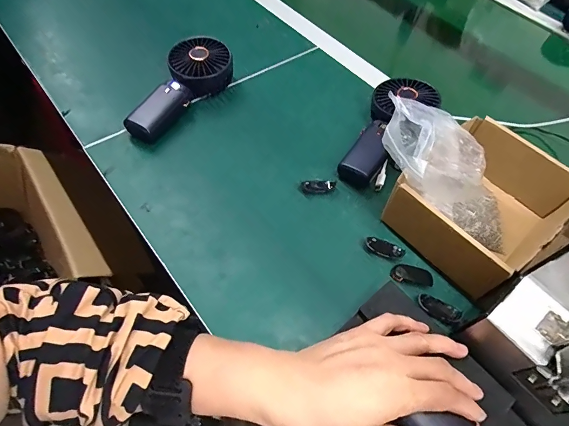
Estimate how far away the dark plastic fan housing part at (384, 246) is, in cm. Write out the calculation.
Edges: (364, 240), (403, 256)
True span ≈ 4.7 cm
Span in the image = √((403 − 364)² + (256 − 240)²) = 42 px
Focal length ≈ 360 px
Distance from the camera = focal length × true span / span in the image = 360 × 4.7 / 42 = 40.3 cm
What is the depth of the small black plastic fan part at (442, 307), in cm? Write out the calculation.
Edges: (417, 298), (461, 320)
True span ≈ 4.9 cm
Span in the image = √((461 − 417)² + (320 − 298)²) = 49 px
Distance from the camera = focal length × true span / span in the image = 360 × 4.9 / 49 = 36.0 cm
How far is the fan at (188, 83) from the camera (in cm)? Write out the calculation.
Edges: (123, 125), (227, 47)
True span ≈ 17.5 cm
Span in the image = √((227 − 123)² + (125 − 47)²) = 130 px
Distance from the camera = focal length × true span / span in the image = 360 × 17.5 / 130 = 48.5 cm
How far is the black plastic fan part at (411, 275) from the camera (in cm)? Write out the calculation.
Edges: (390, 270), (433, 280)
True span ≈ 4.7 cm
Span in the image = √((433 − 390)² + (280 − 270)²) = 44 px
Distance from the camera = focal length × true span / span in the image = 360 × 4.7 / 44 = 38.5 cm
